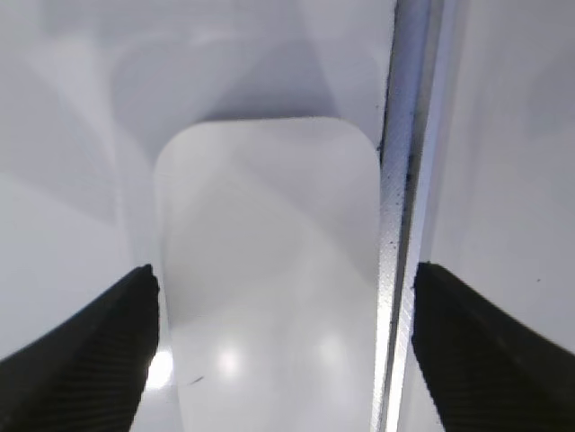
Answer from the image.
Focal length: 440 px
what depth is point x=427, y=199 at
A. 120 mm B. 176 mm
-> B
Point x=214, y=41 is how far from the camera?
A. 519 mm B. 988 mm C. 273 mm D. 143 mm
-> D
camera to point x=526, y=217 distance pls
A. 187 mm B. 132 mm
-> A
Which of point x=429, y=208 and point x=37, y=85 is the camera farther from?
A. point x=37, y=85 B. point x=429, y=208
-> B
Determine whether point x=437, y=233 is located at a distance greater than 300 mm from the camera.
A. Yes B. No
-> B
